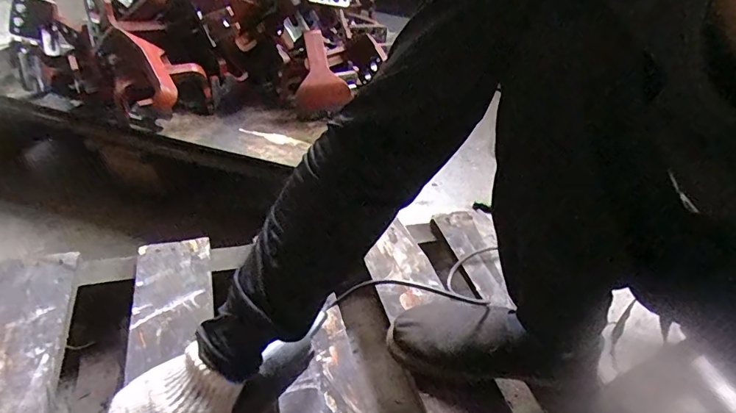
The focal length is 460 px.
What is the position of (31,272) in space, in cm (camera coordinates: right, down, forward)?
(-45.8, 9.0, 63.1)

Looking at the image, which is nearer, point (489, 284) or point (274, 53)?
point (489, 284)

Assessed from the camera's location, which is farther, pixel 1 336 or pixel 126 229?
pixel 126 229

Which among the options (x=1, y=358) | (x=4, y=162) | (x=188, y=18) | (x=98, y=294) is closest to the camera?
(x=1, y=358)

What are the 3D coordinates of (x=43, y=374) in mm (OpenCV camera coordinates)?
(-365, 189, 522)

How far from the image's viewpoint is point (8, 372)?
521 mm

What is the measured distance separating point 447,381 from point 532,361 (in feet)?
0.35

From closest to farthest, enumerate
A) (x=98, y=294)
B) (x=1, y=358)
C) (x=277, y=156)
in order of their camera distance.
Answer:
(x=1, y=358)
(x=98, y=294)
(x=277, y=156)

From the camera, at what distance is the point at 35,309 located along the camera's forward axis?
1.925 ft

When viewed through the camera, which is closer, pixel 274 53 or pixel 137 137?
pixel 137 137

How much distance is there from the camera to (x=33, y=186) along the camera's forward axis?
3.858 feet

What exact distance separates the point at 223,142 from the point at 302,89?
17.5cm

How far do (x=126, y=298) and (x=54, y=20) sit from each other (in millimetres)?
722

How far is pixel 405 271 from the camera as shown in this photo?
2.285 ft

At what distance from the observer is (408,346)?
0.57m

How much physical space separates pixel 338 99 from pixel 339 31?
247 millimetres

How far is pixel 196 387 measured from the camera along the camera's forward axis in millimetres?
356

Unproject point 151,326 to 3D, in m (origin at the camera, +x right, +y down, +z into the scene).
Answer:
(-0.271, 0.151, 0.581)

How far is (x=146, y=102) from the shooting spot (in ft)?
2.54

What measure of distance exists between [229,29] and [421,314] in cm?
63.9

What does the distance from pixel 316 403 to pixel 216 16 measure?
693mm

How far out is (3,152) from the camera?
1.02 m

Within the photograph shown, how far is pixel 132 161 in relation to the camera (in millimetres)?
855
